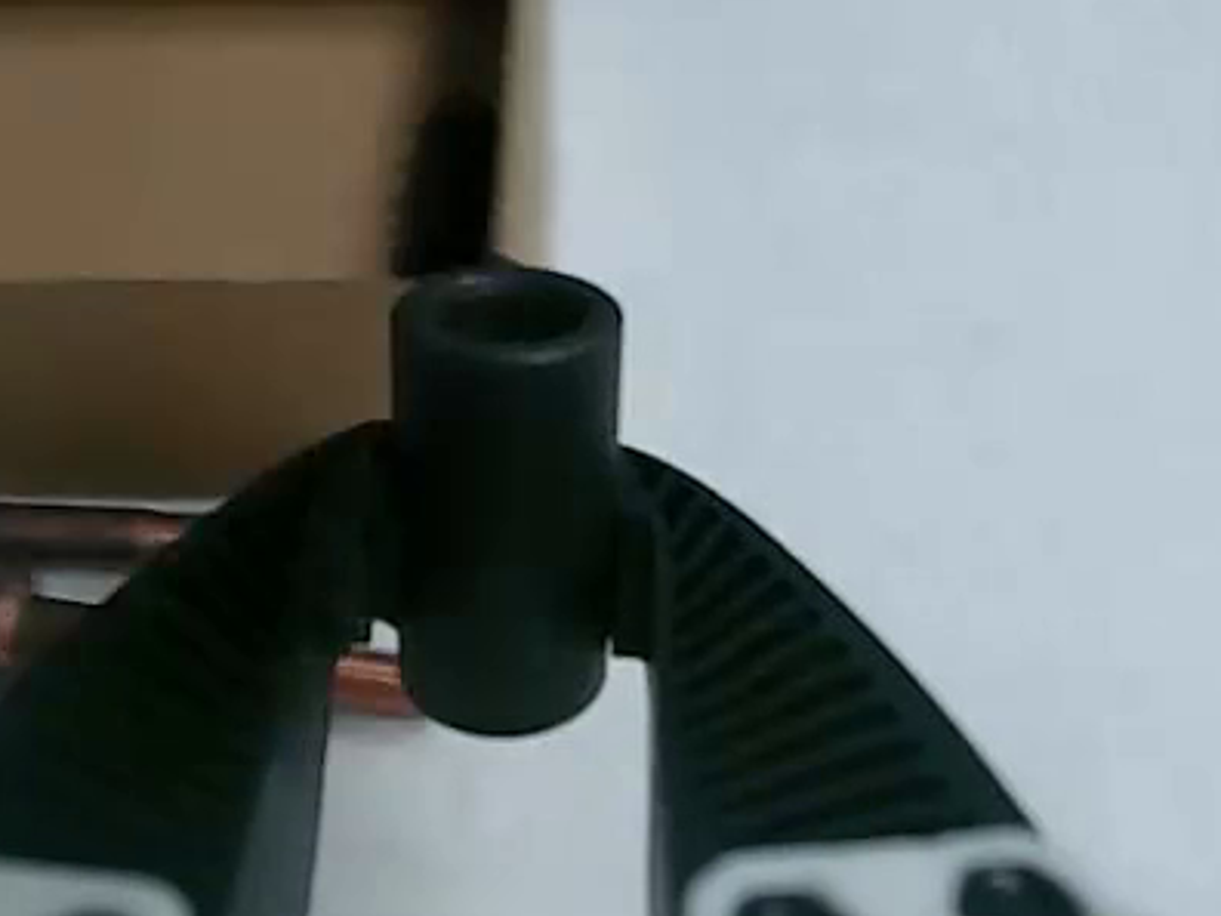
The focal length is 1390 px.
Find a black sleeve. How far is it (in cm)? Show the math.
Location: (501, 458)
Edges: (510, 266), (510, 735)
Size in pixels = 735 - 266 = 469 px
Real size ≈ 4.1 cm
Depth = focal length * real size / size in pixels = 1390 * 4.1 / 469 = 12.2 cm
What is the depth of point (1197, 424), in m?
0.227
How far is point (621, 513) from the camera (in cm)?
12.1
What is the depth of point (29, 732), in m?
0.090
